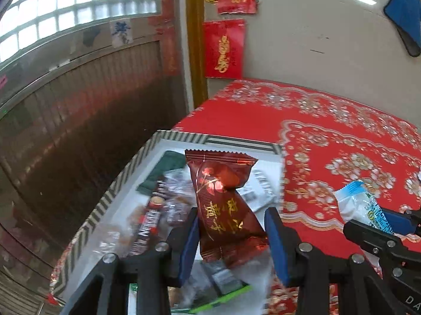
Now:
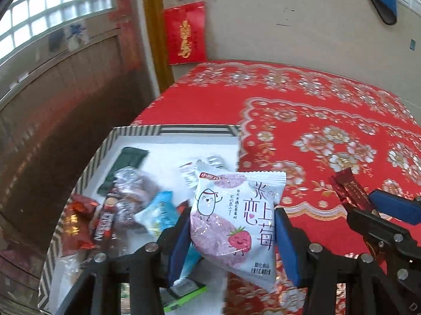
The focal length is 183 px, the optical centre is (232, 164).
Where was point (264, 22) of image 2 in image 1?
[300, 46]
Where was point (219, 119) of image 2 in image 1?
[257, 137]
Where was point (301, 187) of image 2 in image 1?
[332, 206]
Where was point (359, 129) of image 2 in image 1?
[382, 158]
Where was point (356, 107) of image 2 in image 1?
[379, 136]
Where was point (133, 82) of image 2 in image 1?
[169, 89]
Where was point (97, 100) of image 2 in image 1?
[133, 101]
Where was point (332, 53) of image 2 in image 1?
[360, 82]
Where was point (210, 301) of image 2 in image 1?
[251, 300]
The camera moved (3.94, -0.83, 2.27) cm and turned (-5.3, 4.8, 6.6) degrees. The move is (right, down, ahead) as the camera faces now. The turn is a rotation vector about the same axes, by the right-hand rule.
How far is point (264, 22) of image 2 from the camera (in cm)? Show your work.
Match in image 1: (300, 46)
Lens distortion: too large to triangulate
Depth: about 48.9 cm
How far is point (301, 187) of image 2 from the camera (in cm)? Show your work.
Match in image 1: (332, 206)
Lens distortion: too large to triangulate
Depth: about 22.7 cm
